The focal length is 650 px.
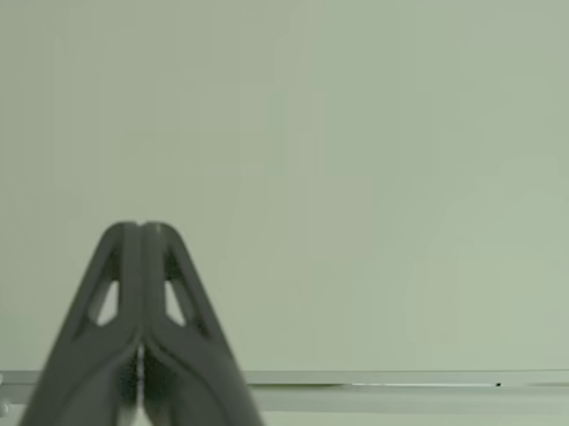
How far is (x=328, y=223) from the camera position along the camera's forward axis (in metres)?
0.779

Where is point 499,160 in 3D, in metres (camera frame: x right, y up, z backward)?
(0.219, 0.056, -0.748)

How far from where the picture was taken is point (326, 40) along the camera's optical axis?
64.8cm

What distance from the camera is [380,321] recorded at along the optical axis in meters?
0.881

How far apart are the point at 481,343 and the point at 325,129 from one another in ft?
1.288

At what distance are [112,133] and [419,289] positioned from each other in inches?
16.69

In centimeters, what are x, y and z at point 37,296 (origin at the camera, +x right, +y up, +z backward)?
(-31.3, -10.8, -79.0)

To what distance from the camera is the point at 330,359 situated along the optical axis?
36.02 inches

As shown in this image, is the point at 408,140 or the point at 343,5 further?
the point at 408,140

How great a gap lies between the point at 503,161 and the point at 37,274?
0.546 meters

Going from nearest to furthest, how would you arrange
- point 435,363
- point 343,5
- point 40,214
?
point 343,5 → point 40,214 → point 435,363

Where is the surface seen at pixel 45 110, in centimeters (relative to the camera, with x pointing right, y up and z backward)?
(-24.8, 11.1, -64.7)

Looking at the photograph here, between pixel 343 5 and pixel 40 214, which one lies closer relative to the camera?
pixel 343 5

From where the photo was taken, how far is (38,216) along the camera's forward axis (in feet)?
2.368

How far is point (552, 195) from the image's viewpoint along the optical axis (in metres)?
0.782

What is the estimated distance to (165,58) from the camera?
63.7 cm

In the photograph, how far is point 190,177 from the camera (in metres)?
0.720

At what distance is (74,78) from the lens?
63.4 centimetres

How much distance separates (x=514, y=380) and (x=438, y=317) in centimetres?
16.9

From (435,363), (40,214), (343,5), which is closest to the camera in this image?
(343,5)

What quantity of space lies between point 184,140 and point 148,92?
0.222 ft

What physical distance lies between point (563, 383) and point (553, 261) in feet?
0.748
